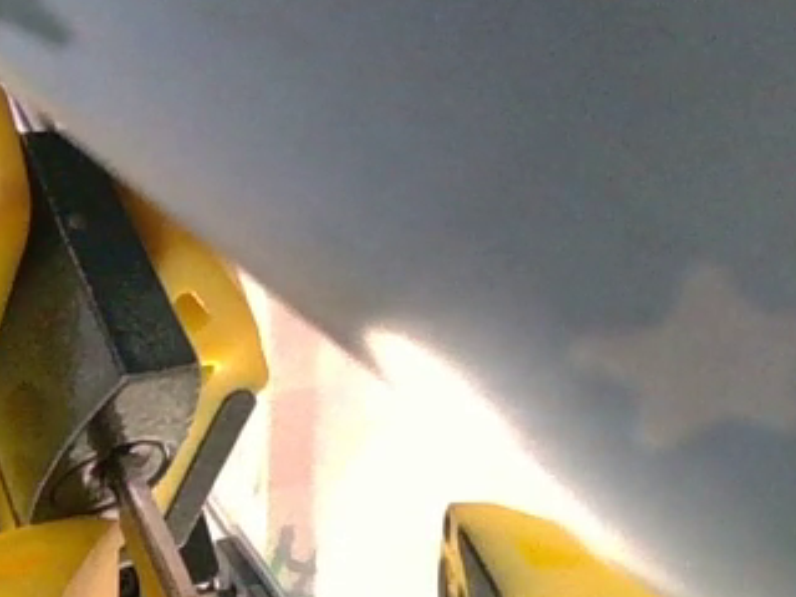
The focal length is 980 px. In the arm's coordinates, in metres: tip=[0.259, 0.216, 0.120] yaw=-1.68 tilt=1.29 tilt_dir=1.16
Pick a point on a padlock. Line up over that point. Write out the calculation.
Padlock: pixel (73, 334)
Where the gripper would land: (270, 553)
Error right in the image ≈ 0.003 m
Error up in the image ≈ 0.025 m
Image right, in the arm's axes = (cos(yaw), sin(yaw)) = (cos(-1.68), sin(-1.68)) = (-0.109, -0.994)
Image up, in the arm's axes = (-sin(yaw), cos(yaw)) = (0.994, -0.109)
Move = error right × image right + error up × image up = 0.003 × (-0.109, -0.994) + 0.025 × (0.994, -0.109) = (0.025, -0.006) m
Target = tip + move = (0.259, 0.216) + (0.025, -0.006) = (0.284, 0.210) m
Distance to move = √(0.025² + (-0.006)²) = 0.026 m
Lined up before moving (within 0.02 m)? 0.026 ≥ 0.02, so no
